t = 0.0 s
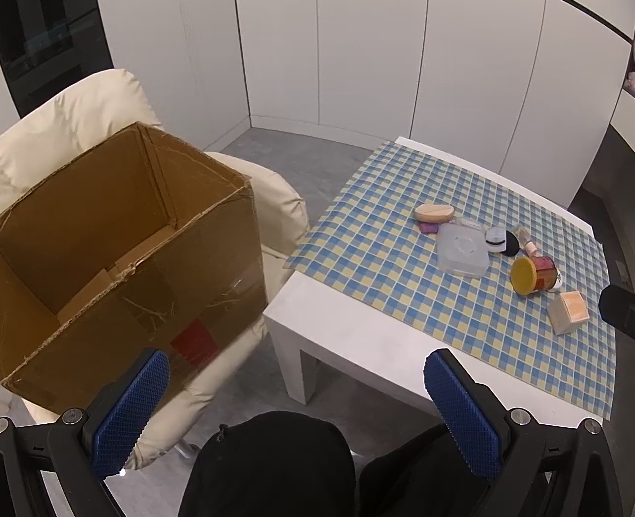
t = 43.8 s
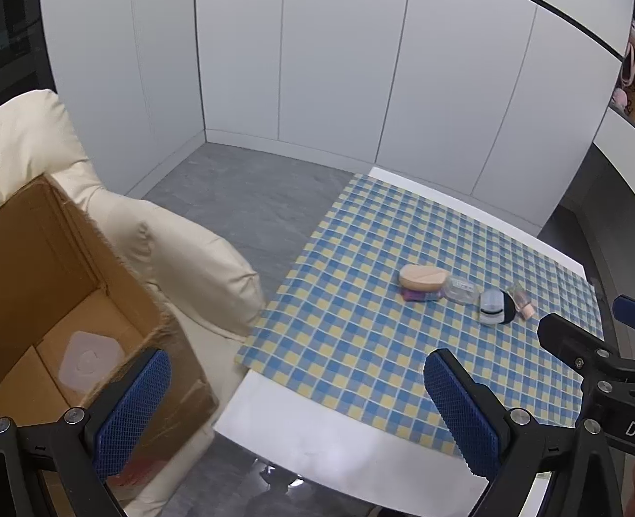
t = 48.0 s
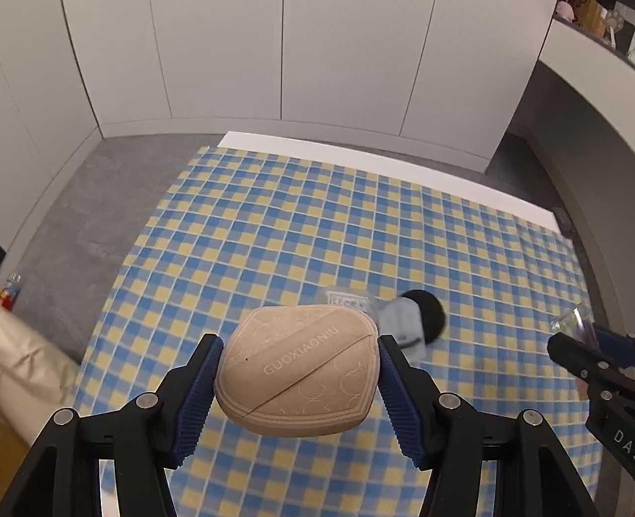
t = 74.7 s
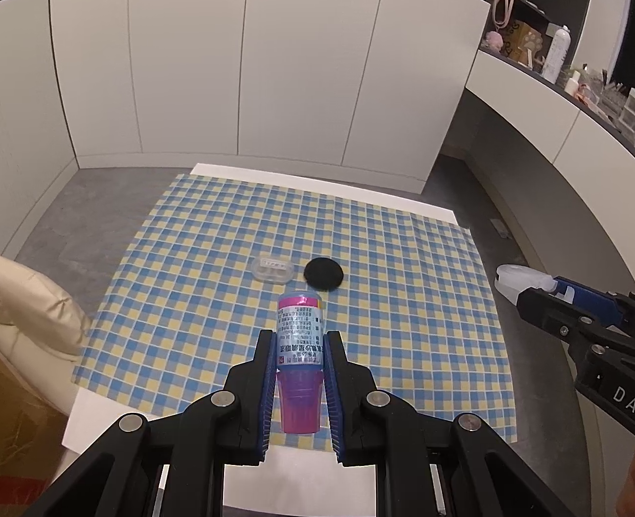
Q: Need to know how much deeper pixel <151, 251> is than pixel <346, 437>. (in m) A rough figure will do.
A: 0.34 m
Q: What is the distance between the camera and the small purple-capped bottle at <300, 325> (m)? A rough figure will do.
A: 0.12 m
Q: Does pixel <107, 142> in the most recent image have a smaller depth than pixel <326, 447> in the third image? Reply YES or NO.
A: NO
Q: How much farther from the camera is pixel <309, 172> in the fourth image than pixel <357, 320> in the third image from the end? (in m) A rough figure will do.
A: 1.00 m
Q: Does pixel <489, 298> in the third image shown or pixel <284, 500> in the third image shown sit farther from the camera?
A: pixel <489, 298> in the third image shown
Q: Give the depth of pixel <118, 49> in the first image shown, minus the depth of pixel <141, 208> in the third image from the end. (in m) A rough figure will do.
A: 0.33 m
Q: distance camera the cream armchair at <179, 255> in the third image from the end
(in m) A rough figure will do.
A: 0.33 m
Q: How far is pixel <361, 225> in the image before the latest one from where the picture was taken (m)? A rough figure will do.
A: 0.33 m
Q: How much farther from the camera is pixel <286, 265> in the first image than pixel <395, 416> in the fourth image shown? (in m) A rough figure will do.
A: 0.37 m
